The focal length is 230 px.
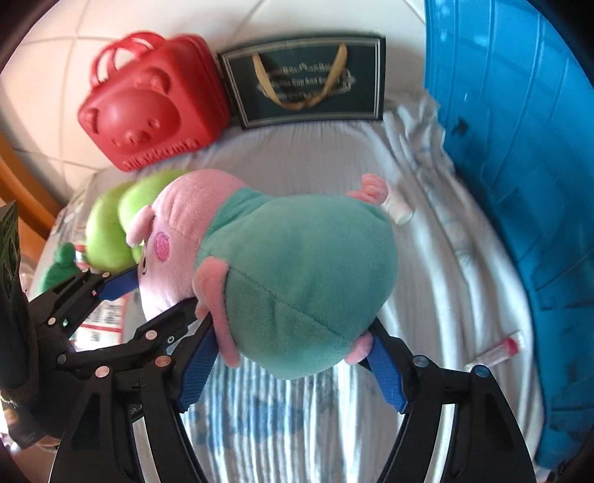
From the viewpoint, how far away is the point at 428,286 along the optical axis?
0.20m

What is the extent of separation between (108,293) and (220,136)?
0.39m

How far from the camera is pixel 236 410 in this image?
18.0 centimetres

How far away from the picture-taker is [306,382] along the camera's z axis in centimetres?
18.6

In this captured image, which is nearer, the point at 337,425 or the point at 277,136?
the point at 337,425

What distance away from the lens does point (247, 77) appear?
0.992 feet

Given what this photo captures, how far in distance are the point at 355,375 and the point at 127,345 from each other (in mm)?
181

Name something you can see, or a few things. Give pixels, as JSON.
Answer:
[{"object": "blue bin", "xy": [520, 148]}]

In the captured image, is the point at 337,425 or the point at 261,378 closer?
the point at 337,425

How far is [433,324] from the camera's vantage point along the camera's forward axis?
0.18m

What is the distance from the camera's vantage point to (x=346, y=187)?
292mm

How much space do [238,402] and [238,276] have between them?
0.546 feet

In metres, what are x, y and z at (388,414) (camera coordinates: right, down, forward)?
(0.086, 0.144, 0.155)

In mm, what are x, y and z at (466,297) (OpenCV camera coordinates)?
(177, 45, 181)

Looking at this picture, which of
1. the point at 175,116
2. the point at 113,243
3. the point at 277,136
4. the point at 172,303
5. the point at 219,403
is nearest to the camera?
the point at 172,303

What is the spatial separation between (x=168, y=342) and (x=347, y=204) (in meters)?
0.12

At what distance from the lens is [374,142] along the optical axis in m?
0.33

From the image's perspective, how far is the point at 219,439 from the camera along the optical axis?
164mm
